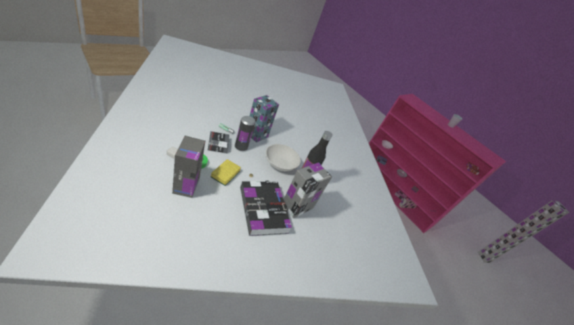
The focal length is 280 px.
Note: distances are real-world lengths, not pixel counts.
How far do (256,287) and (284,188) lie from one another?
0.371 meters

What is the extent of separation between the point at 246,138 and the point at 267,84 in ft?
1.988

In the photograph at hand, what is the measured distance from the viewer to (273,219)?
0.861 meters

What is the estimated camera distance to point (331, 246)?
2.935 feet

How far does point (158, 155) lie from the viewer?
0.944 m

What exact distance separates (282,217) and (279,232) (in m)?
0.045

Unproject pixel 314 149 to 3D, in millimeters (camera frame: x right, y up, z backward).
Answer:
(93, 42, -964)

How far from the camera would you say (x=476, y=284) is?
7.169 ft

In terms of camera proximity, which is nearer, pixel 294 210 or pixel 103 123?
pixel 294 210

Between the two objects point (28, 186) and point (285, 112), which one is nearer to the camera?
point (285, 112)

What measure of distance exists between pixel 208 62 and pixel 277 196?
94.6 centimetres

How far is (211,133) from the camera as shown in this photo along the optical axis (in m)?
1.062

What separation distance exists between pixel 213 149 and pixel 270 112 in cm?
25.3

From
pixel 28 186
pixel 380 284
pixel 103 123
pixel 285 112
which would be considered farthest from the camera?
pixel 28 186

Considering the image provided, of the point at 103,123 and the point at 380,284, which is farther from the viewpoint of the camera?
the point at 103,123

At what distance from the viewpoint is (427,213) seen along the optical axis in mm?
2349

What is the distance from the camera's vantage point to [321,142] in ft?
3.080

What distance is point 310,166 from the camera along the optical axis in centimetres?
88.2

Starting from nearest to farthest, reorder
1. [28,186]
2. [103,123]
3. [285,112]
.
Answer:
[103,123]
[285,112]
[28,186]

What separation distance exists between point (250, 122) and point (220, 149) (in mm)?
149

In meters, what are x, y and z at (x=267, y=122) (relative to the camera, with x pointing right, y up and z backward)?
(-0.078, 0.155, -1.113)

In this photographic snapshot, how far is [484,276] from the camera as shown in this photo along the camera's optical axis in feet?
7.443

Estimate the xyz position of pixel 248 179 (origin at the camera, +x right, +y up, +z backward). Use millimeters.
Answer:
(-133, -60, -991)
